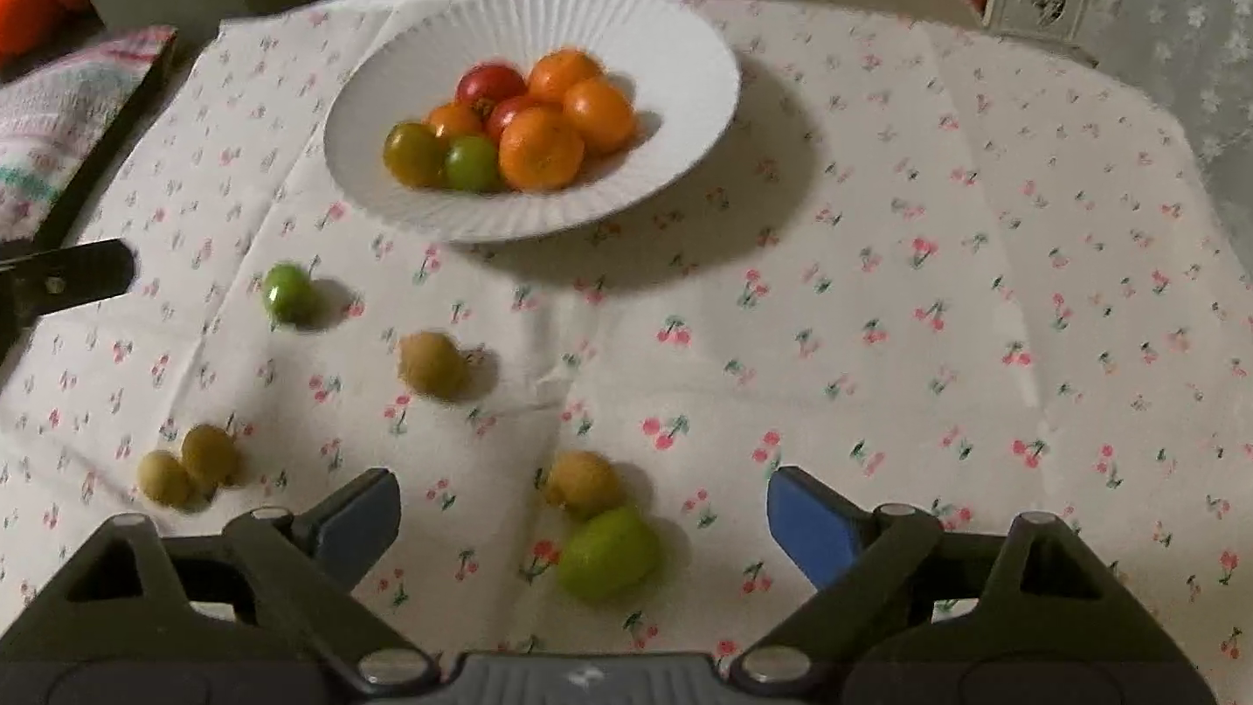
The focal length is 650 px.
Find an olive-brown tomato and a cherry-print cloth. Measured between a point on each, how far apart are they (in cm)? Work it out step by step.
Olive-brown tomato: pixel (412, 155), depth: about 28.0 cm
Cherry-print cloth: pixel (939, 301), depth: about 25.7 cm
Offset in the image plane: about 24.4 cm
Depth offset = 28.0 - 25.7 = 2.3 cm
Straight-line distance = sqrt(offset in the image plane^2 + depth offset^2) = sqrt(24.4^2 + 2.3^2) = 24.5 cm
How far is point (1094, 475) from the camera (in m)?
0.199
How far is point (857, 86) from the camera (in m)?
0.345
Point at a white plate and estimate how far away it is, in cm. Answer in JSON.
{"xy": [703, 118], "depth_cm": 28.2}
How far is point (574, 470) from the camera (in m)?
0.221
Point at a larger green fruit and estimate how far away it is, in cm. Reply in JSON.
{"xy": [609, 552], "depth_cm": 20.1}
